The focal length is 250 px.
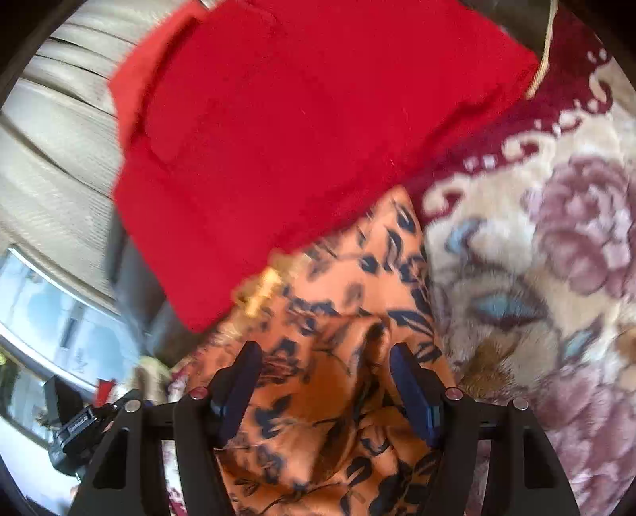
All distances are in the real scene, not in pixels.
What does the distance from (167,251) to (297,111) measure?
36.2 cm

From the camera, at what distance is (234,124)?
268 millimetres

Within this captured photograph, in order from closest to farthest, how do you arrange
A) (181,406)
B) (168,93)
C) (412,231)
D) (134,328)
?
(181,406) → (412,231) → (168,93) → (134,328)

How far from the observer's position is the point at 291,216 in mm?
290

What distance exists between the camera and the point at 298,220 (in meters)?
0.288

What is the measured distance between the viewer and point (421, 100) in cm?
18.0

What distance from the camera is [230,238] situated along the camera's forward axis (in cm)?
34.3

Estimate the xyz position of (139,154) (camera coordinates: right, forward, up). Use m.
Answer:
(-0.374, 0.349, 0.246)

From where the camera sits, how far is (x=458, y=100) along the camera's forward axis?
0.163 meters

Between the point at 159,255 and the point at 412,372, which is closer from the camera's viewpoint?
the point at 412,372

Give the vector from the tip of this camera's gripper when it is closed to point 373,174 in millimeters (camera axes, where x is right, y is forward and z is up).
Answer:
(53, 99, 138)

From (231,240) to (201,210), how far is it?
0.077 meters

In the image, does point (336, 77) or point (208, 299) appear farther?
point (208, 299)

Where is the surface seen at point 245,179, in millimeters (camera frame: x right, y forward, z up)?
(-100, 296, 125)

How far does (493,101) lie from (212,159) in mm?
357

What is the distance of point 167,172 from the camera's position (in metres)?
0.341

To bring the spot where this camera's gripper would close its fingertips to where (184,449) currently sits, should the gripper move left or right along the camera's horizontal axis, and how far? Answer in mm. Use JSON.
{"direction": "left", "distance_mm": 39}

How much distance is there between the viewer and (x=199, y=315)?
445mm

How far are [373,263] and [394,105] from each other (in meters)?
0.174

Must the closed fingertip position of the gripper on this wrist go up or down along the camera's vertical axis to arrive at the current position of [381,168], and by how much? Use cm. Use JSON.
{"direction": "up", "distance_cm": 14.2}

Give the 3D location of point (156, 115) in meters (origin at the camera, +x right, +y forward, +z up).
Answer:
(-0.304, 0.297, 0.292)

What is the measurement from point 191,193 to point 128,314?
62.0 cm

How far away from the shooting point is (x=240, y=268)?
0.357 m

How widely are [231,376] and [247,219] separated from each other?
271 millimetres

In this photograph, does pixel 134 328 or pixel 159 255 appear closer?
pixel 159 255

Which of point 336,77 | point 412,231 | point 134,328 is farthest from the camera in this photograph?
point 134,328

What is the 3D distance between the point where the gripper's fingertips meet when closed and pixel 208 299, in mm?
355
